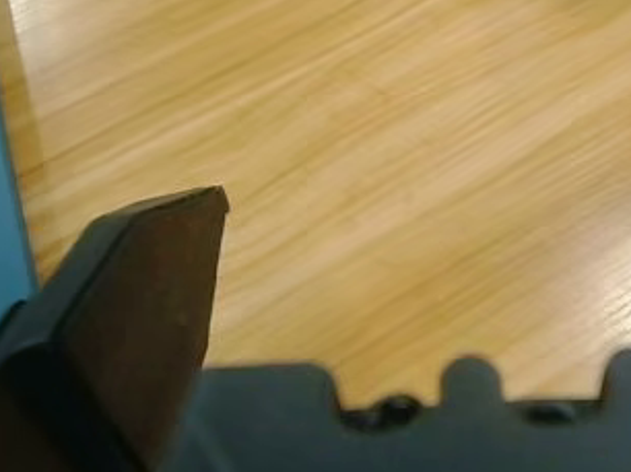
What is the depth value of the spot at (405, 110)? approximately 29.1 cm
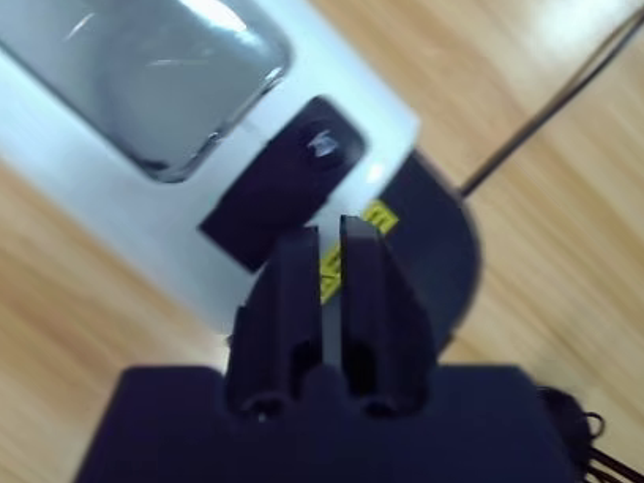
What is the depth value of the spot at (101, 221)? approximately 13.1 cm
